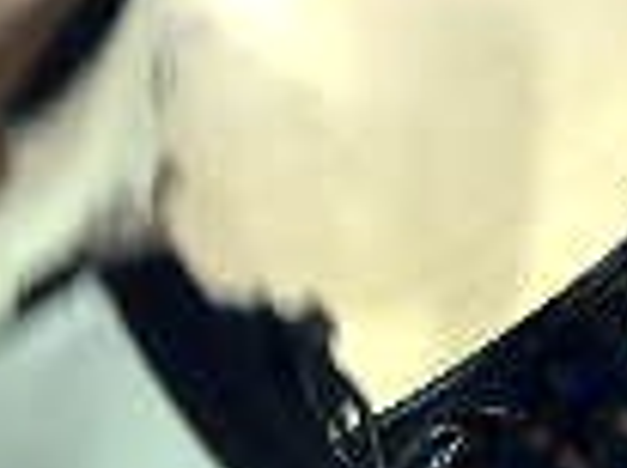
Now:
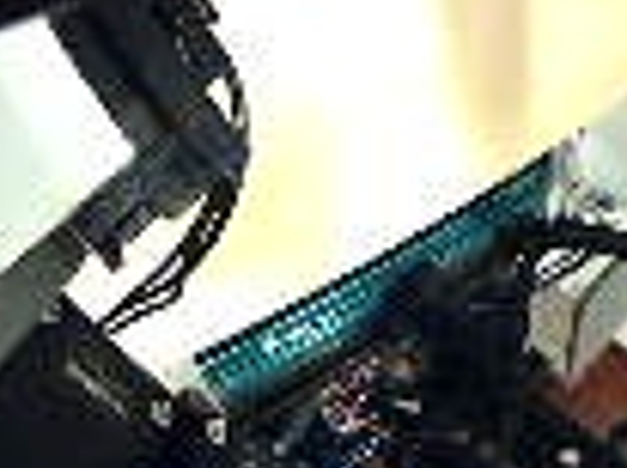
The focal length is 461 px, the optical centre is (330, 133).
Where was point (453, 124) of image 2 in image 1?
out of view
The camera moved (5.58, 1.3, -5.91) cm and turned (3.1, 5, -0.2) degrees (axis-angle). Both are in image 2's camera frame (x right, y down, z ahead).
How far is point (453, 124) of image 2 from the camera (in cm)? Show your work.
In image 1: out of view, so can't triangulate
Depth: about 23.1 cm
